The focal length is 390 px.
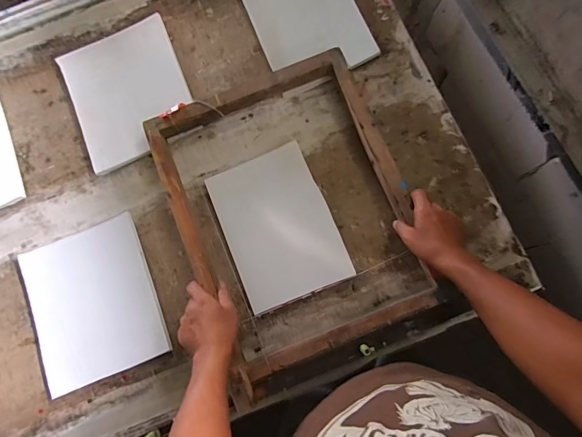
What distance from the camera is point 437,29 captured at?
1.13 metres

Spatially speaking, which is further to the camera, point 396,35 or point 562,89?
point 562,89

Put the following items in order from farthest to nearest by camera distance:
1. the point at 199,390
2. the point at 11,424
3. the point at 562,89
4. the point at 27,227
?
the point at 562,89, the point at 27,227, the point at 11,424, the point at 199,390

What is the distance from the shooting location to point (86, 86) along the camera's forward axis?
2.394ft

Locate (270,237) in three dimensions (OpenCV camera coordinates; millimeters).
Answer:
(-38, 35, 708)

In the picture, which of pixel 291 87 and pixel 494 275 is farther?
pixel 291 87

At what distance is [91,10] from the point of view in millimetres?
816

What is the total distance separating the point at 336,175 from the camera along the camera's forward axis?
729mm

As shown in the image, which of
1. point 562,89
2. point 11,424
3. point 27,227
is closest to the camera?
point 11,424

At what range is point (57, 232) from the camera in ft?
2.41

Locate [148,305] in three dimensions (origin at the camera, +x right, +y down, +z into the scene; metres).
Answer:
(-0.255, 0.156, 0.695)

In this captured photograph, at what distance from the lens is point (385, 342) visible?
2.090ft

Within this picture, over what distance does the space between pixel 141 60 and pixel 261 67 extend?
227 millimetres

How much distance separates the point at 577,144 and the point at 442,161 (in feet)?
1.41

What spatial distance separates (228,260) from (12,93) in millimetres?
563

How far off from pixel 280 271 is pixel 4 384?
52.1cm

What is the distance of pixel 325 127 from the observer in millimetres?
754

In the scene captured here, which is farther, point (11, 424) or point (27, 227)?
point (27, 227)

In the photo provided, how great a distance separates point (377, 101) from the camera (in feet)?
2.48

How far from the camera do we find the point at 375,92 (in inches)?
29.96

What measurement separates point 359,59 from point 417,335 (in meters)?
0.52

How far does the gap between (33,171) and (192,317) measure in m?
0.45

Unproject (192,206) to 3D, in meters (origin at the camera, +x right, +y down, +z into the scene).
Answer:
(-0.184, -0.023, 0.728)
